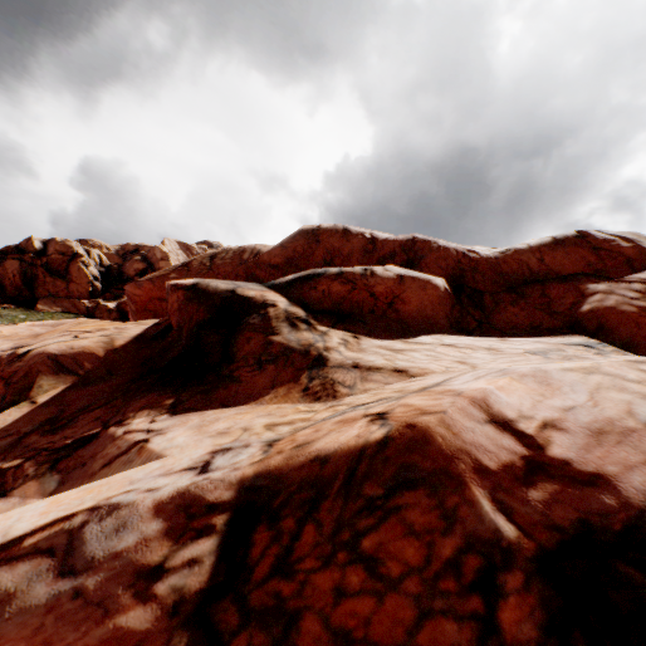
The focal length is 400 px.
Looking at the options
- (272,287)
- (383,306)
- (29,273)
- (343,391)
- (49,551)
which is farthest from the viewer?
(29,273)

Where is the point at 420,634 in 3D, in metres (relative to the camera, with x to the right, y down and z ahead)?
(0.81, 2.59, 3.15)

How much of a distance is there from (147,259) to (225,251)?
2342 inches

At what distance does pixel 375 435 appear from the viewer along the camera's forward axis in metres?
4.89

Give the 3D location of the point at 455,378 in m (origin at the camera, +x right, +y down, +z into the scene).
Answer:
(2.39, 1.02, 7.10)

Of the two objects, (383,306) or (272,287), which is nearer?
(383,306)

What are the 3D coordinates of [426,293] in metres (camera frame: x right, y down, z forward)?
(4.01, -1.10, 15.47)

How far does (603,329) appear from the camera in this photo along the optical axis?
44.8 feet

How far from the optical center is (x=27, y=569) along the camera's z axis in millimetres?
4585

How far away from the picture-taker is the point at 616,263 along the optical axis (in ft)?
55.2

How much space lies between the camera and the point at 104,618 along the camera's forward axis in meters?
4.13

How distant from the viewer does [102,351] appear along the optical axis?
49.6 feet

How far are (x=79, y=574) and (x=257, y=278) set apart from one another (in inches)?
693

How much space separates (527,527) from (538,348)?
9622 millimetres

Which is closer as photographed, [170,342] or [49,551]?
[49,551]

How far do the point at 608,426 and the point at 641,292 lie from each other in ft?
42.2

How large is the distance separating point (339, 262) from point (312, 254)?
147 cm

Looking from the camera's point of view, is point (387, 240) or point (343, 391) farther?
point (387, 240)

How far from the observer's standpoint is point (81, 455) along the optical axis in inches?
400

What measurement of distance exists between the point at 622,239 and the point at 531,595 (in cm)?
1971

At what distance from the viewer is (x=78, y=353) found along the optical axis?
14.5 m

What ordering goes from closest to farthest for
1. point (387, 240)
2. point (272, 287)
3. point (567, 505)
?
point (567, 505) < point (272, 287) < point (387, 240)

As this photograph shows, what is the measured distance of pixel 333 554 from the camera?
3.97 m
